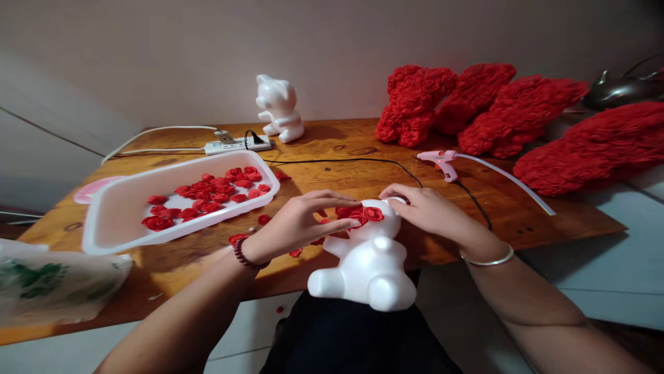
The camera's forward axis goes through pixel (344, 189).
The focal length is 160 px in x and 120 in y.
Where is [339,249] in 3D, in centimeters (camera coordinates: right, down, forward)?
(-0.7, 11.8, 24.1)

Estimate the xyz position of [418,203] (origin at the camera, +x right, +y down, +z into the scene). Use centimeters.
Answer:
(10.3, 2.6, 22.8)

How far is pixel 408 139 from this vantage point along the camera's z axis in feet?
1.623

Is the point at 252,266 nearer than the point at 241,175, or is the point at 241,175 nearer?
the point at 252,266

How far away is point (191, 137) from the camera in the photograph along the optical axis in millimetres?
533

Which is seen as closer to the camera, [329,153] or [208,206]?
[208,206]

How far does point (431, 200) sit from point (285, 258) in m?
0.270

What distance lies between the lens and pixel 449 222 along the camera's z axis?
20.8cm

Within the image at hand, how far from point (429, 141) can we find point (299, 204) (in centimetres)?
53.9

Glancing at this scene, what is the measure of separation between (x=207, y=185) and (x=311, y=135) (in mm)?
358

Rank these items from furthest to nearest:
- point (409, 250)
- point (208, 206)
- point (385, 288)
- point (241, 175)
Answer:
1. point (241, 175)
2. point (208, 206)
3. point (409, 250)
4. point (385, 288)

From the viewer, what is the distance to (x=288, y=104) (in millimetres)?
437

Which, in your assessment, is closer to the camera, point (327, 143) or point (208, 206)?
point (208, 206)

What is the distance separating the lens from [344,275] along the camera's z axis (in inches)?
8.39

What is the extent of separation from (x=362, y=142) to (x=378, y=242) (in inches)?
17.78

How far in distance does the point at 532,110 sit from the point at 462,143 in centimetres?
15.7

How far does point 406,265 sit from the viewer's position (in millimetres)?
284

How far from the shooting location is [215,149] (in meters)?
0.452

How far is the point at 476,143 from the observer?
473mm

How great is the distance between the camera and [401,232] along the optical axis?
1.100 feet

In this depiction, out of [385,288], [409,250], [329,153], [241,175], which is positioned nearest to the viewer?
[385,288]

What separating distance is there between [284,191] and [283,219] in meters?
0.220

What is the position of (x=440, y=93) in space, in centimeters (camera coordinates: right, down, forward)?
(23.2, -30.5, 39.6)
